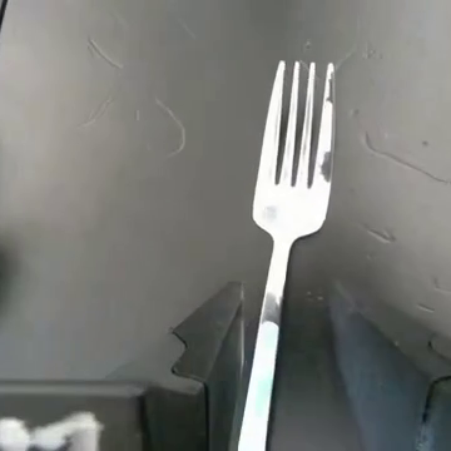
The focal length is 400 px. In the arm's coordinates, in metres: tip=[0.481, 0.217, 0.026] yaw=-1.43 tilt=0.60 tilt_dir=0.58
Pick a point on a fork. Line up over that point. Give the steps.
Fork: at (291, 199)
Spot straight below the gripper: (302, 295)
Error right in the image ≈ -0.003 m
Error up in the image ≈ 0.034 m
Image right, in the arm's axes = (cos(yaw), sin(yaw)) = (cos(-1.43), sin(-1.43)) = (0.140, -0.990)
Image up, in the arm's axes = (-sin(yaw), cos(yaw)) = (0.990, 0.140)
Move = error right · image right + error up · image up = -0.003 · (0.140, -0.990) + 0.034 · (0.990, 0.140) = (0.033, 0.008) m
Goal = tip + move = (0.481, 0.217) + (0.033, 0.008) = (0.514, 0.225) m
Distance to move = √(0.033² + 0.008²) = 0.034 m
Lined up already (within 0.02 m)? 0.034 ≥ 0.02, so no
